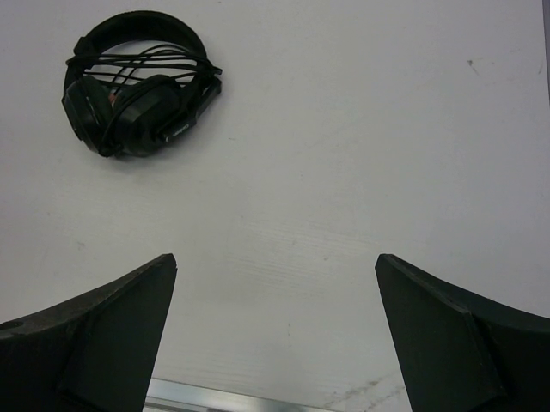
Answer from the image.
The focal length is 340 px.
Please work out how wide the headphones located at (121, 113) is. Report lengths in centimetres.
Around 18.0 cm

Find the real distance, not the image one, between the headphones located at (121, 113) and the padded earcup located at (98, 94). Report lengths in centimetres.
Around 3.8 cm

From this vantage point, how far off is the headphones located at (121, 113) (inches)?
Around 13.2 in

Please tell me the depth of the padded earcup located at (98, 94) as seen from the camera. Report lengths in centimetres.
Around 34.5 cm

